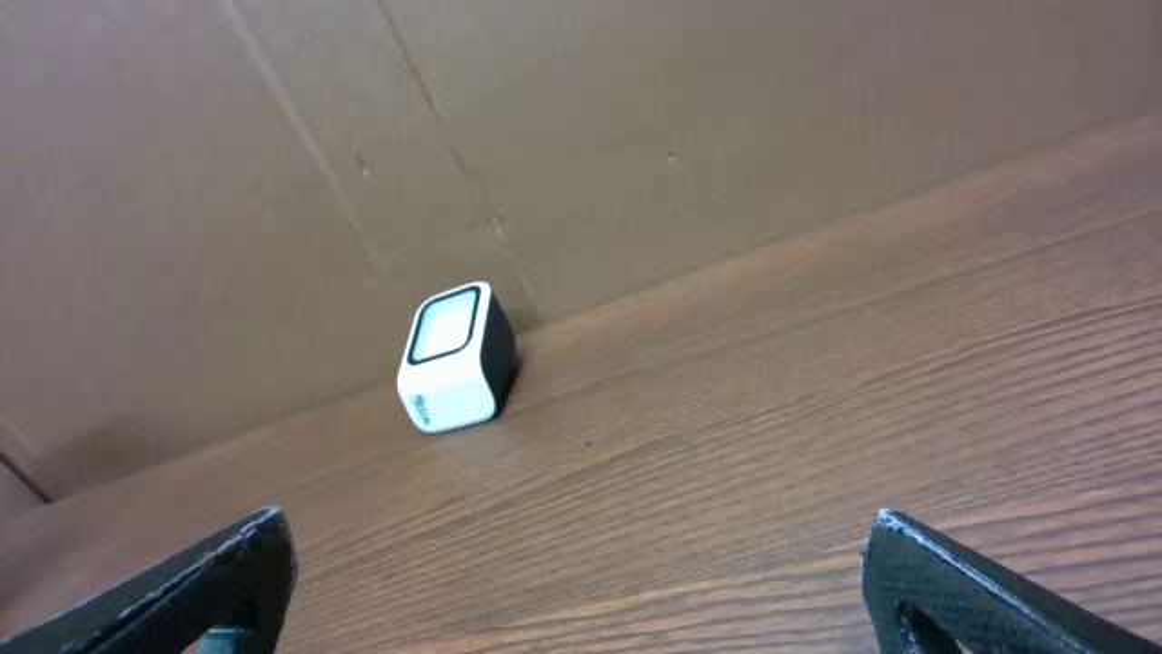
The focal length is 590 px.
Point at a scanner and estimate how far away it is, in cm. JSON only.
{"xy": [454, 356], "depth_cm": 51.9}
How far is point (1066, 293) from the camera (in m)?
0.362
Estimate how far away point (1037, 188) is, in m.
0.480
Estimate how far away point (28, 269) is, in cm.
71.3
